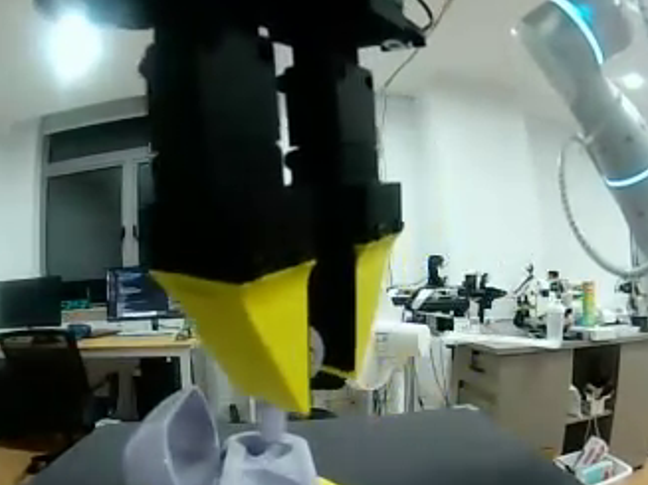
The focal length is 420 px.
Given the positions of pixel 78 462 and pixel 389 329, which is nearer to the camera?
pixel 78 462

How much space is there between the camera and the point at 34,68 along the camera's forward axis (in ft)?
6.858

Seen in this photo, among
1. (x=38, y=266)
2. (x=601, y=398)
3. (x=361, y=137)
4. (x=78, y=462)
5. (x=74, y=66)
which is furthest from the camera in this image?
(x=38, y=266)

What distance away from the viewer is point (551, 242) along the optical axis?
2892 mm

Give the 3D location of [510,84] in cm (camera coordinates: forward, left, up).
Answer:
(291.3, -148.4, 130.2)

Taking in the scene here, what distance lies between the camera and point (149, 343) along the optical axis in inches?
79.54

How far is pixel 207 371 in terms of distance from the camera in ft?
8.509

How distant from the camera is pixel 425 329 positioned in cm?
118.9

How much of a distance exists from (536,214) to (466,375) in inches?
71.12

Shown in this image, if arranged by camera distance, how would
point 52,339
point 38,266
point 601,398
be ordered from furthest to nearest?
1. point 38,266
2. point 52,339
3. point 601,398

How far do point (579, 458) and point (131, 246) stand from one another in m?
3.140

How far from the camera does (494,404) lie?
138.8 centimetres

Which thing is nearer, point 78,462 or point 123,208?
point 78,462

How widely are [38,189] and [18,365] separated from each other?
1985 mm

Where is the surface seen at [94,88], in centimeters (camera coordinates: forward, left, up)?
(258.5, 159.8, 122.0)

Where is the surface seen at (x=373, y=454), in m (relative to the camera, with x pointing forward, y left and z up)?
(0.509, -0.074, -0.281)

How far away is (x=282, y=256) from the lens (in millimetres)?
75

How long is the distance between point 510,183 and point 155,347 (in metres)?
2.675

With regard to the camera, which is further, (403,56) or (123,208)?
(123,208)

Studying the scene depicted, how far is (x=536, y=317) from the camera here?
2.249m

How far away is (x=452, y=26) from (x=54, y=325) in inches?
125.93

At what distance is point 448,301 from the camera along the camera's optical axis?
5.884 ft

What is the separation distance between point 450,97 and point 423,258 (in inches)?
49.52
